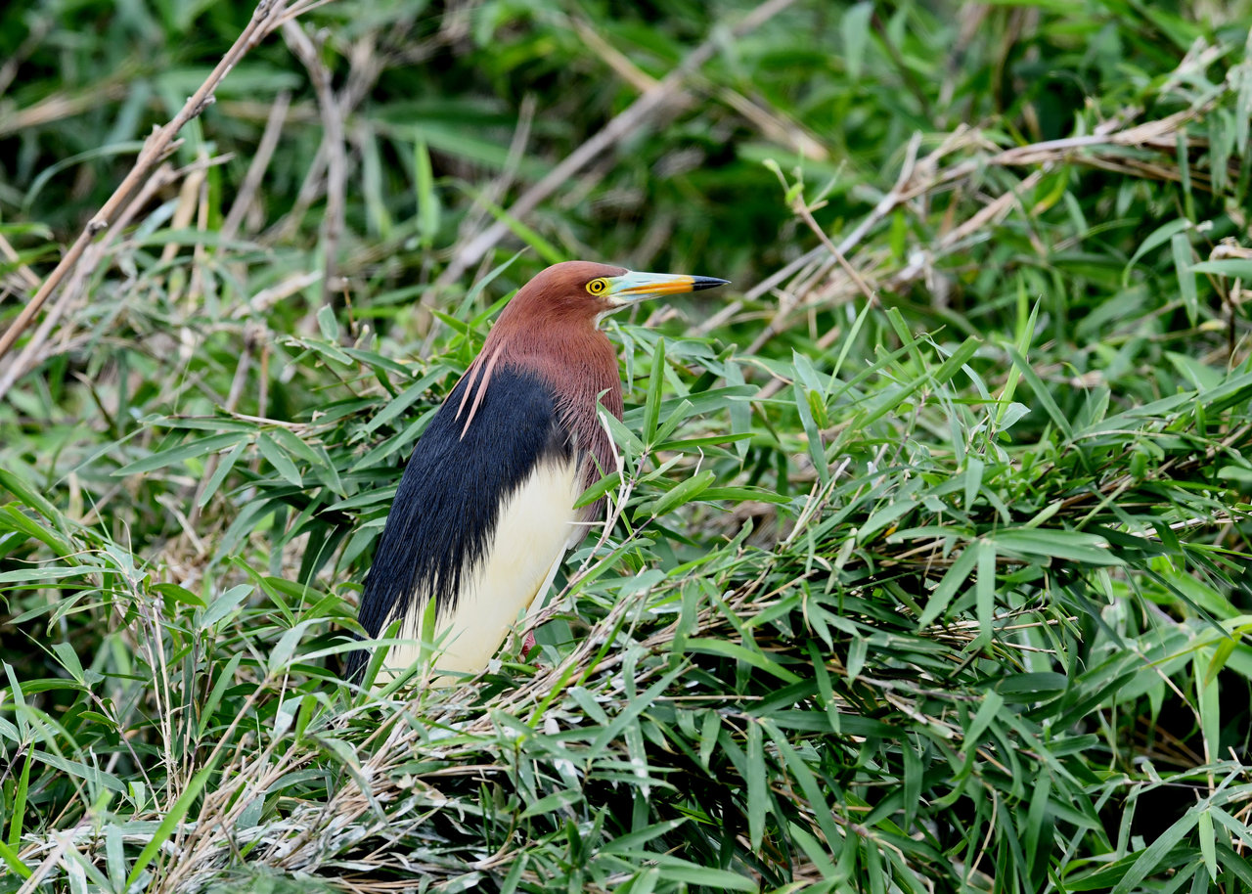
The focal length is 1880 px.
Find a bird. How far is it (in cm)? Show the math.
Position in the image: (506, 470)
Edges: (389, 678), (611, 268)
Size in pixels = sqrt((611 - 389)**2 + (678 - 268)**2) = 466 px
Real size ~ 24.0 cm
Depth = focal length * real size / size in pixels = 1880 * 24.0 / 466 = 96.8 cm
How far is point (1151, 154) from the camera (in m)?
1.196
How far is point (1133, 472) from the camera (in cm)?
79.8
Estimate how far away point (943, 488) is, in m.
0.793
